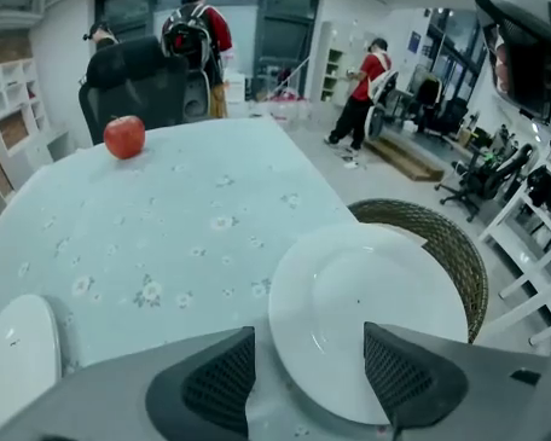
Q1. Distance of point [307, 129] relative to point [241, 85] (m)?
A1. 1.28 meters

Q2. Let me know whether point [338, 90] is farther from the camera than 4 meters. (Y/N)
A2. N

Q3. Is point [213, 297] less than 0.2 meters out from the lens? (Y/N)
A3. Y

Q4. Identify the one closer to the camera: point [241, 85] or point [210, 167].
A4. Point [210, 167]

Q5. If I'm looking through this camera, how far away is point [307, 129] (m)?
A5. 2.98 meters

